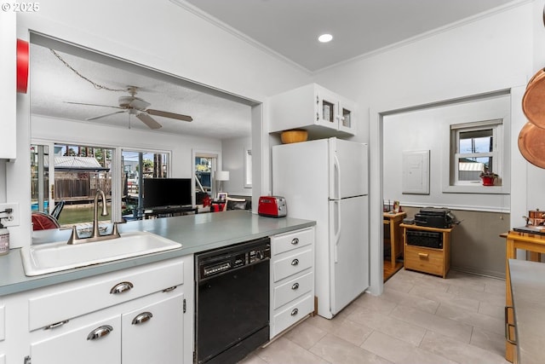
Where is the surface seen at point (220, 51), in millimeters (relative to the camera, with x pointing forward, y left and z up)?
(2289, 447, 1112)

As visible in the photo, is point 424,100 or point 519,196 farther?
point 424,100

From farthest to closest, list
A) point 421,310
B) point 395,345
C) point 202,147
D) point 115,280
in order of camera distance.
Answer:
point 202,147 → point 421,310 → point 395,345 → point 115,280

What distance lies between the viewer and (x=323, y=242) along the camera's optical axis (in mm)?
2316

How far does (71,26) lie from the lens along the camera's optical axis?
1499mm

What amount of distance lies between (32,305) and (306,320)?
6.19 ft

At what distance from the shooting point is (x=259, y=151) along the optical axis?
266cm

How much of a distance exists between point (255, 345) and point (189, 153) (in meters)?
5.90

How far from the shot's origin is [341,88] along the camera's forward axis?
120 inches

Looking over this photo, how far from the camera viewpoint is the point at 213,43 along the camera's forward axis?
2.24 meters

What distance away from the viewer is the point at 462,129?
3580 millimetres

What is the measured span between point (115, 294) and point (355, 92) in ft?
9.20

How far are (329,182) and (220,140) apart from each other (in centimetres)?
607

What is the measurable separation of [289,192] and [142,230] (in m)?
1.27

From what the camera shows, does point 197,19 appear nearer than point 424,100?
Yes

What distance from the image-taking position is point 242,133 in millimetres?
6852

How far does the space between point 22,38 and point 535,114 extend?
230cm

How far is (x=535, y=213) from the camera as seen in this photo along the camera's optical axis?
1.84m

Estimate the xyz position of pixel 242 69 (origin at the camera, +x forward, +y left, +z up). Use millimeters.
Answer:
(2488, 280, 1043)

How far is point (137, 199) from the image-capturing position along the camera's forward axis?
249 inches

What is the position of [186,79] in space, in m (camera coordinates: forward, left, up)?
(2.03, 0.65, 0.77)

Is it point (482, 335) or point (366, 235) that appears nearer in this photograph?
point (482, 335)

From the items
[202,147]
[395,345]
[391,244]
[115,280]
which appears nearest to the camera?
[115,280]
